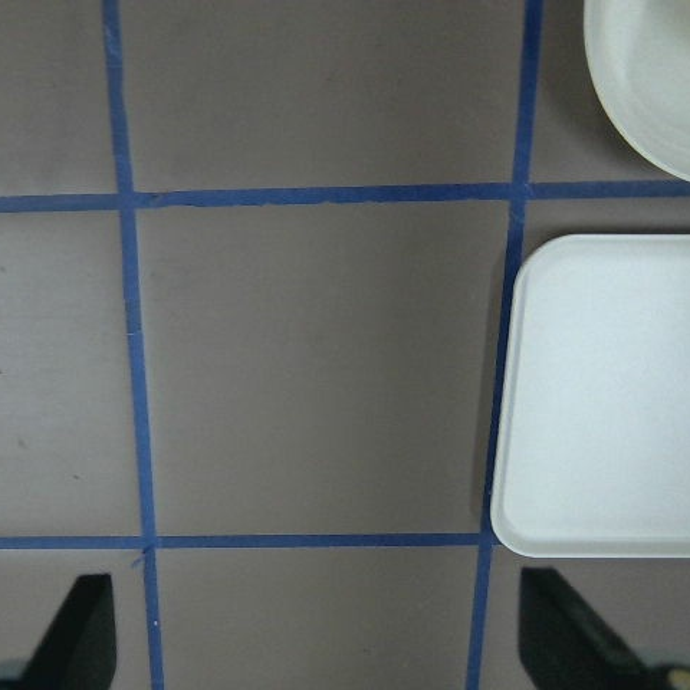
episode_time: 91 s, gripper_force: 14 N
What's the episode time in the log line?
The episode time is 91 s.
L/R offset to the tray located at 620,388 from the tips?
right 221 mm
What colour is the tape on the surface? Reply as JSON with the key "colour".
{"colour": "blue"}
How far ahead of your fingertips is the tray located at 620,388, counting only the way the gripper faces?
279 mm
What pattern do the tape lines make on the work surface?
a rectangular grid
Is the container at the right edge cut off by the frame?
Yes, it runs out of the frame on the right.
